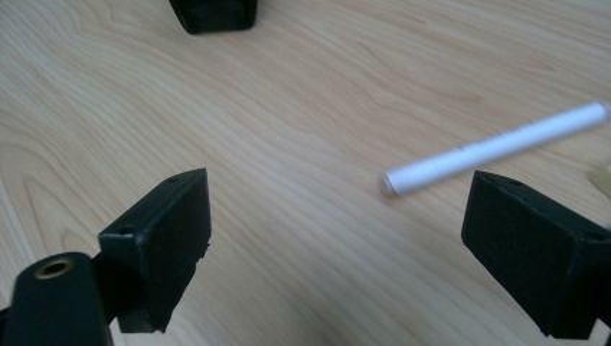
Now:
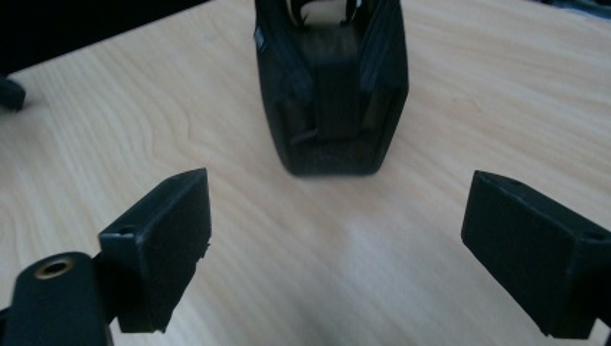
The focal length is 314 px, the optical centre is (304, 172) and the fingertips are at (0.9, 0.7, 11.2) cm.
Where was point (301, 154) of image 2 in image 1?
[195, 17]
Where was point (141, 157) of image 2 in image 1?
[73, 33]
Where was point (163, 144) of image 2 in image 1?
[90, 23]
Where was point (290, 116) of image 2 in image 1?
out of view
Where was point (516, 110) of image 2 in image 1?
out of view
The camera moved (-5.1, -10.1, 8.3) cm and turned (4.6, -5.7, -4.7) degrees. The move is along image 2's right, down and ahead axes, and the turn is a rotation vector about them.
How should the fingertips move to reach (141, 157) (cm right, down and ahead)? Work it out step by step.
Match in image 1: (73, 33)
Lens distortion: small
With the camera's turn undone = (73, 33) rotated by (-4.6, 5.7, 4.7) degrees = (134, 54)
Shift in y = 54 - 157 = -103 px
Pixels from centre = 54 - 172 = -118 px
Depth = (focal length × move down - pixels from centre × move ahead) / shift = (314 × (-10.1) - (-118) × 8.3) / (-103) = (-3171.4 - (-979.4)) / (-103) = -2192 / (-103) = 21.3 cm
Right of the camera = (x - centre x) × depth / focal length = (141 - 304) × 21.3 / 314 = -11.1 cm
Down from the camera = (y - centre y) × depth / focal length = (157 - 172) × 21.3 / 314 = -1.0 cm
Offset = (right, down, depth) - fingertips = (-11.1, -1.0, 21.3) - (0.9, 0.7, 11.2) = (-12.0, -1.7, 10.1) cm
Would closing now pinch that exact spot? no
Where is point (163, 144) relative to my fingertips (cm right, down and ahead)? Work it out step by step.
Match in image 1: (90, 23)
Lens distortion: small
With the camera's turn undone = (90, 23) rotated by (-4.6, 5.7, 4.7) degrees = (150, 46)
Shift in y = 46 - 144 = -98 px
Pixels from centre = 46 - 172 = -126 px
Depth = (focal length × move down - pixels from centre × move ahead) / shift = (314 × (-10.1) - (-126) × 8.3) / (-98) = (-3171.4 - (-1045.8)) / (-98) = -2125.6 / (-98) = 21.7 cm
Right of the camera = (x - centre x) × depth / focal length = (163 - 304) × 21.7 / 314 = -9.7 cm
Down from the camera = (y - centre y) × depth / focal length = (144 - 172) × 21.7 / 314 = -1.9 cm
Offset = (right, down, depth) - fingertips = (-9.7, -1.9, 21.7) - (0.9, 0.7, 11.2) = (-10.6, -2.6, 10.5) cm
Would closing now pinch that exact spot? no
